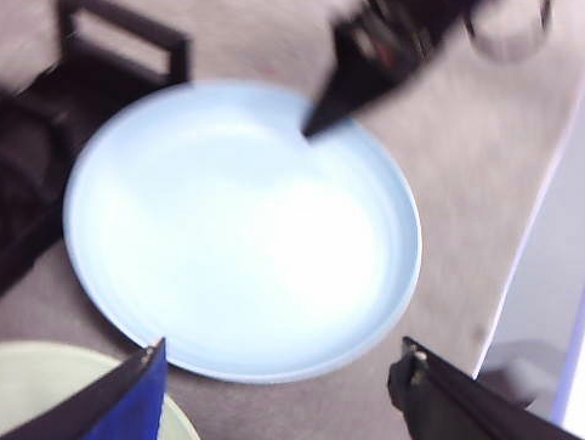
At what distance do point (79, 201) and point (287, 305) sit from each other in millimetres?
143

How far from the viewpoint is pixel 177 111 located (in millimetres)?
401

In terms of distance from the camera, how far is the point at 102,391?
0.08 m

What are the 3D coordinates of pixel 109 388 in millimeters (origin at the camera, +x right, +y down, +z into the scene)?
(-29, 26, 85)

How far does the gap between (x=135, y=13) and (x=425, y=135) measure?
0.24 m

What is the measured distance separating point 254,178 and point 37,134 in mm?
144

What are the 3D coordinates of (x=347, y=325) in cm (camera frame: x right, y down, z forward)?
(3.4, 6.4, 33.3)

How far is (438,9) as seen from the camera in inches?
13.93

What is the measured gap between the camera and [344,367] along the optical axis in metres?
0.32

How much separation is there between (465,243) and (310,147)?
0.447ft

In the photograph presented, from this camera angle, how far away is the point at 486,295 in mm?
363

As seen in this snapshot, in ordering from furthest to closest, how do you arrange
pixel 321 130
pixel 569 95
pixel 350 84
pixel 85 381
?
pixel 569 95 > pixel 321 130 > pixel 350 84 > pixel 85 381

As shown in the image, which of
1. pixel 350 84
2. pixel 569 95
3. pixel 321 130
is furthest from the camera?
pixel 569 95

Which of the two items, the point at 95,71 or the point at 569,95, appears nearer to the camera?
the point at 95,71

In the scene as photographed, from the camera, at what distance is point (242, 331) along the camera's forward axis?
12.65 inches

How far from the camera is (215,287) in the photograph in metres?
0.34

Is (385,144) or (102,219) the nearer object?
(102,219)

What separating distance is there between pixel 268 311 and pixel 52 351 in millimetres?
121

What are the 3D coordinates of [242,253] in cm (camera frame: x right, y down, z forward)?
(-3.3, 2.2, 35.6)

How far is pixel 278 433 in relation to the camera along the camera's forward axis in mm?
287

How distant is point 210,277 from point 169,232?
0.147 ft

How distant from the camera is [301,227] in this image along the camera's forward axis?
37.6 centimetres

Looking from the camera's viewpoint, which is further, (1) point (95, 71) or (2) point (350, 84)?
(1) point (95, 71)
